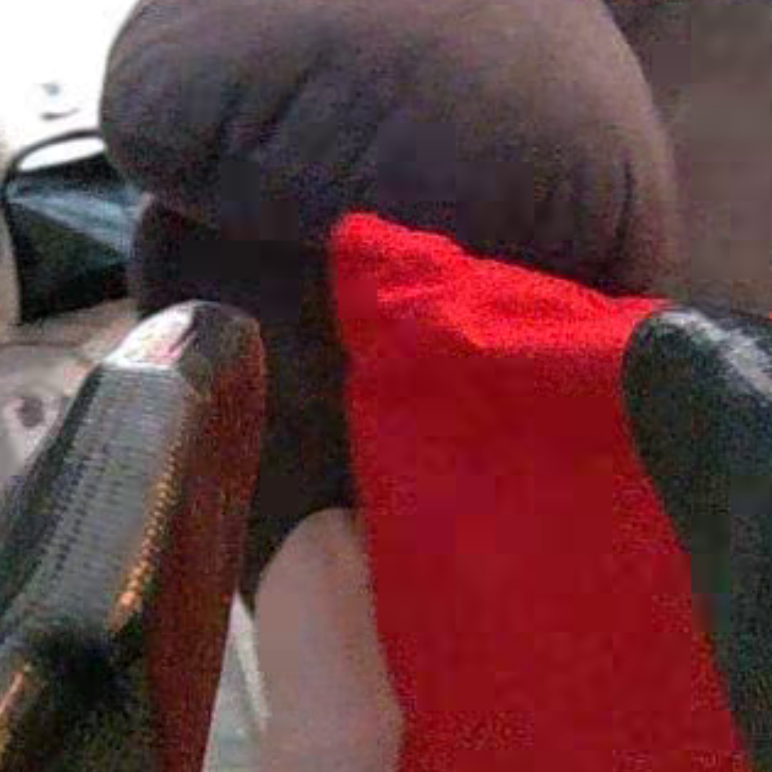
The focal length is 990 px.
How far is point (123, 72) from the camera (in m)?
0.404
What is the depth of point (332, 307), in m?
0.451
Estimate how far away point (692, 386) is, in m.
0.091
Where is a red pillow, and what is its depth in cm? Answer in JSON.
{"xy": [506, 635], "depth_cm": 36.3}
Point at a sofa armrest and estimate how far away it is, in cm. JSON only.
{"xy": [381, 35], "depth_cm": 39.9}
